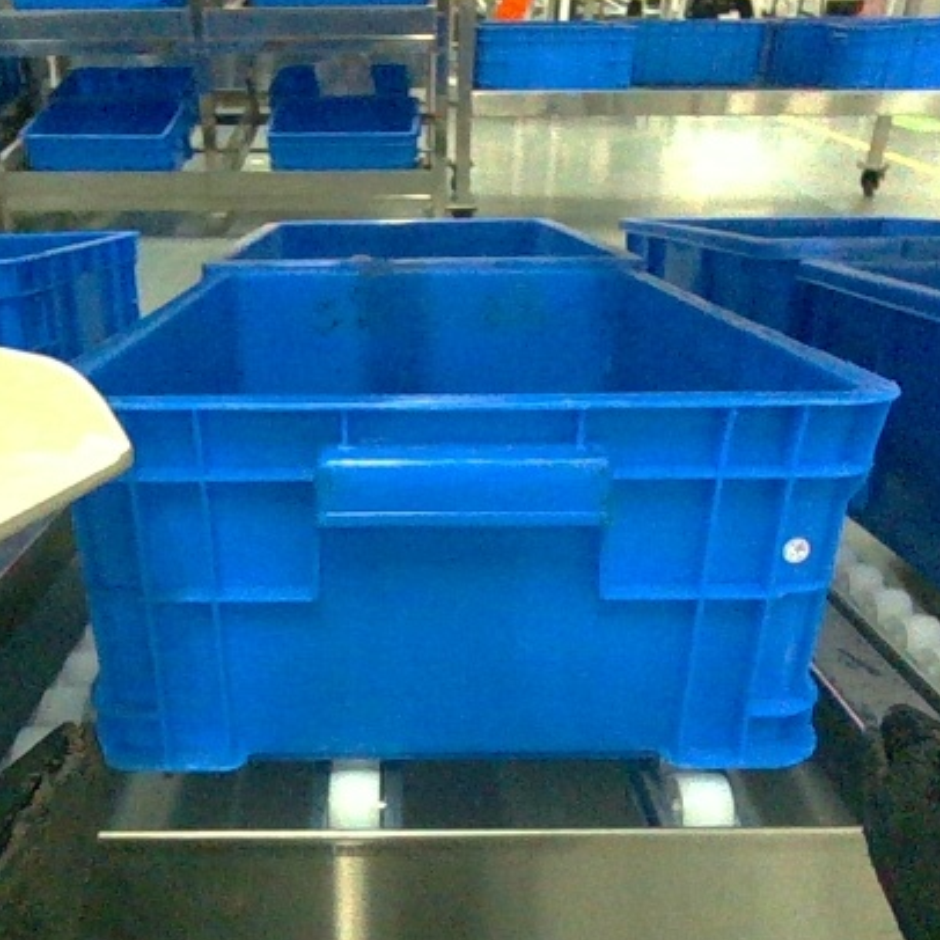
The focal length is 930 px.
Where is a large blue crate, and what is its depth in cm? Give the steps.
Pixel: (427, 515)
Edge pixels: (77, 516), (843, 513)
Span in the image = sqrt((843 - 77)**2 + (516 - 513)**2) = 766 px
True span ~ 28.7 cm
Distance = focal length * true span / span in the image = 930 * 28.7 / 766 = 34.8 cm
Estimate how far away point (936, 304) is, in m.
0.554
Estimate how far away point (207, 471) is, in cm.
33.7
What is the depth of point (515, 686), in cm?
37.8
